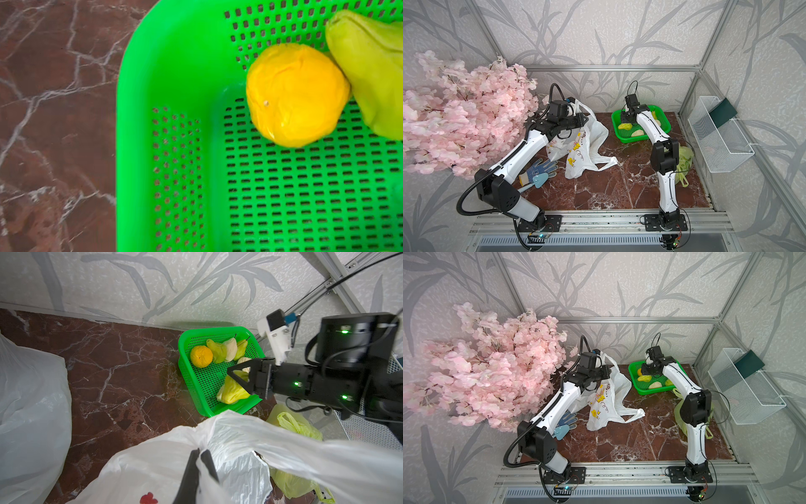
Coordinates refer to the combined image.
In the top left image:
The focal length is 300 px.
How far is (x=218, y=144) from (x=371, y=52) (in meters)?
0.14

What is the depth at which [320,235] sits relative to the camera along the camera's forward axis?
8.98 inches

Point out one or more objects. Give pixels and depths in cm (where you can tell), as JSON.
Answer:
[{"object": "green mesh basket", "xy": [132, 142]}, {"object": "orange fruit", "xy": [296, 95], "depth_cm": 18.7}]

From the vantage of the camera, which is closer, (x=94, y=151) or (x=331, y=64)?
(x=331, y=64)

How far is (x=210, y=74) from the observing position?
9.28 inches

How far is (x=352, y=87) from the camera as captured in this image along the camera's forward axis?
0.19 metres

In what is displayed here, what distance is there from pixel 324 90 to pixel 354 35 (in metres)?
0.04

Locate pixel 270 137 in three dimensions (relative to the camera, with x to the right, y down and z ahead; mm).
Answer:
(47, 8, 201)

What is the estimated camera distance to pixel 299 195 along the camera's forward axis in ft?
0.78

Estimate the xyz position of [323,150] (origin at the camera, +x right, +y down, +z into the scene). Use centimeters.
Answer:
(10.0, 1.8, 23.8)

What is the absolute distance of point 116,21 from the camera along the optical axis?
0.32 meters

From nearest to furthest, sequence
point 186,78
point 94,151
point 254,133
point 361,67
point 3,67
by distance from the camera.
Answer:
point 361,67
point 186,78
point 254,133
point 94,151
point 3,67

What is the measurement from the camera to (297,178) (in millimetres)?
240

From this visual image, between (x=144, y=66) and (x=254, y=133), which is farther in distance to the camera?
(x=254, y=133)

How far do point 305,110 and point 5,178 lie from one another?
29.5cm

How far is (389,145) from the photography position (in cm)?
22.7

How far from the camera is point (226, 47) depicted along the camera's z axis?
8.72 inches

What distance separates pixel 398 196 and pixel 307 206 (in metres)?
0.07
